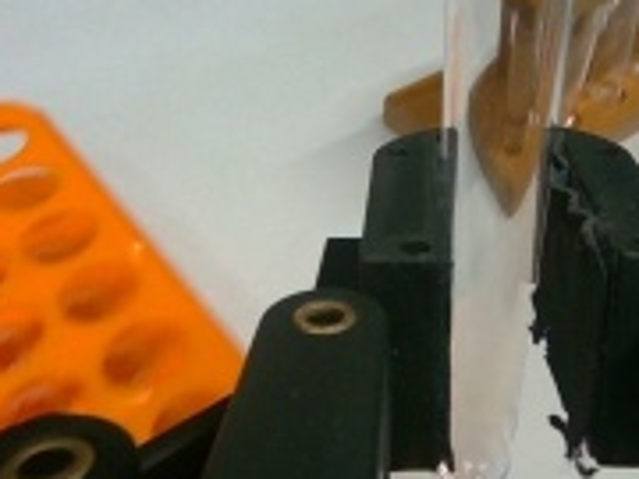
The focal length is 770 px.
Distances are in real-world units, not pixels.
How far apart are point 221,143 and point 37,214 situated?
0.10m

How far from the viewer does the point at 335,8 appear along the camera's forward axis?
1.229 ft

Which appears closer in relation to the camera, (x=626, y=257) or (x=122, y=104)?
(x=626, y=257)

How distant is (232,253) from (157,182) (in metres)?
0.04

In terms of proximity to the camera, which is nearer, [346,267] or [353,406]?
[353,406]

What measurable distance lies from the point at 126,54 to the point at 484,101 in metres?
0.30

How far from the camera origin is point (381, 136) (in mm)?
305

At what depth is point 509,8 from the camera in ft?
0.22

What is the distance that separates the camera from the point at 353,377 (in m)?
0.07

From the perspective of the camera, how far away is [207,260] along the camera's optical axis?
26.1 cm

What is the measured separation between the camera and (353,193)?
0.925ft

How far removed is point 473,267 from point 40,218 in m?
0.15

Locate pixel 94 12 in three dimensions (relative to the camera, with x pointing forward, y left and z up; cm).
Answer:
(36.9, 10.4, 10.7)

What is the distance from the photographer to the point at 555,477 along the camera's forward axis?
0.21 m

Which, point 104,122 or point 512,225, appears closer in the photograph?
point 512,225

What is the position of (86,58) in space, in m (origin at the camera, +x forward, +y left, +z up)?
(0.343, 0.099, 0.079)

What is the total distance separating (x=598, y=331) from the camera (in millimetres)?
77

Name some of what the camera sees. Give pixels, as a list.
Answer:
- clear test tube (488, 225)
